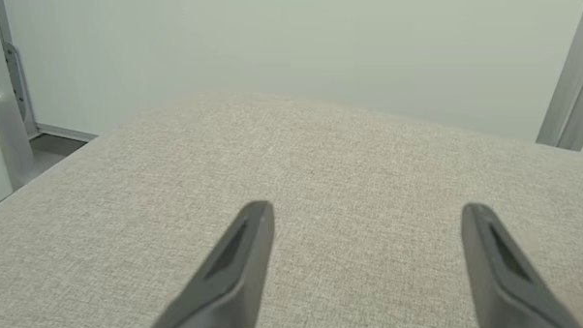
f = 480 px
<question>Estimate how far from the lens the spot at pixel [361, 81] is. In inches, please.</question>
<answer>approximately 30.8 inches</answer>
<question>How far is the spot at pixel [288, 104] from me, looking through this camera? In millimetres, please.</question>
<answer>approximately 491 millimetres</answer>
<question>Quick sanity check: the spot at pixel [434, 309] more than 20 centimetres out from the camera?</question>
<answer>yes</answer>
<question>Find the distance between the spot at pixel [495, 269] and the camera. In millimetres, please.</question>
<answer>approximately 79 millimetres</answer>
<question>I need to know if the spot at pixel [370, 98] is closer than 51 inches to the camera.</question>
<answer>yes</answer>
